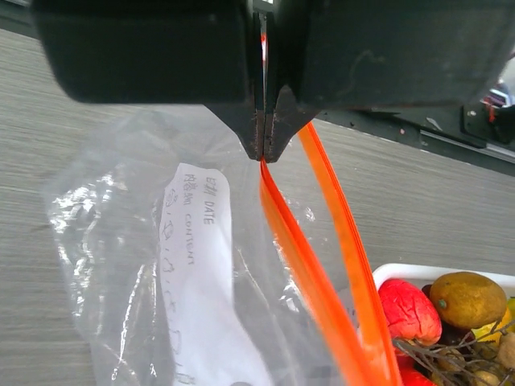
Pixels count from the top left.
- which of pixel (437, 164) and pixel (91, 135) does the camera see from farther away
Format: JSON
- {"result": "pixel (437, 164)"}
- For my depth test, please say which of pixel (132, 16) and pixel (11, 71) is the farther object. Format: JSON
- {"result": "pixel (11, 71)"}
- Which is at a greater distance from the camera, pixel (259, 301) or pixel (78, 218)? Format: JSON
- {"result": "pixel (259, 301)"}
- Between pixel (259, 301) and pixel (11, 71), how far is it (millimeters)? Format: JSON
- {"result_mm": 343}
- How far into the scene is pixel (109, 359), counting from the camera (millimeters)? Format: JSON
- {"result_mm": 293}
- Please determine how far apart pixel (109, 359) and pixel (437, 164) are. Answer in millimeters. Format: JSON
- {"result_mm": 525}
